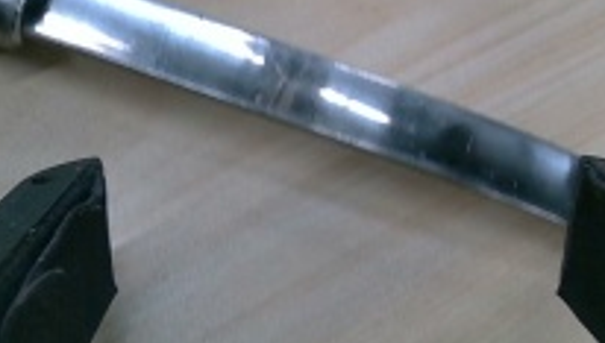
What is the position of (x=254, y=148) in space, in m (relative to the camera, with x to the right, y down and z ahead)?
(-0.010, -0.005, 0.136)

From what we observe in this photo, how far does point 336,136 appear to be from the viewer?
13.4 cm

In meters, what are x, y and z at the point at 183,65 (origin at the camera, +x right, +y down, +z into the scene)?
(-0.024, -0.022, 0.129)

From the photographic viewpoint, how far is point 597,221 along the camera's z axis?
0.092 meters

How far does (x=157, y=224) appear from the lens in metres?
0.125

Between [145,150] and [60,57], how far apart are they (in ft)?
0.092

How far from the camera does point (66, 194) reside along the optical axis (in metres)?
0.083

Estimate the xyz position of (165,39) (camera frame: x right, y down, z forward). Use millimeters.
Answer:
(-28, -27, 129)

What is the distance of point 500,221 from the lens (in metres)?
0.144

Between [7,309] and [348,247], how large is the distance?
0.257ft

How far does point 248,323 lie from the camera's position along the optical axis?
4.82 inches

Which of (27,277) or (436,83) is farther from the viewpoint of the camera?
(436,83)

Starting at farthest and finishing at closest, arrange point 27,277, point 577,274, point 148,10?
point 148,10 > point 577,274 > point 27,277

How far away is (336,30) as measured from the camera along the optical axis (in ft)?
0.501

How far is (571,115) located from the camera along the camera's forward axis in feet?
0.527

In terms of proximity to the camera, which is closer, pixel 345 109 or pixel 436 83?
pixel 345 109

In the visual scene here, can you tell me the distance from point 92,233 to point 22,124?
0.160 ft

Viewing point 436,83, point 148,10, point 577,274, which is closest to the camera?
point 577,274

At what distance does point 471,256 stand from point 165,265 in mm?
65

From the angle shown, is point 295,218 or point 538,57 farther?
point 538,57

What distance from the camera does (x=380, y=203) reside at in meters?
0.139

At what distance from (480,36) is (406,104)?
0.041m

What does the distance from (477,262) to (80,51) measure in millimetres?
94
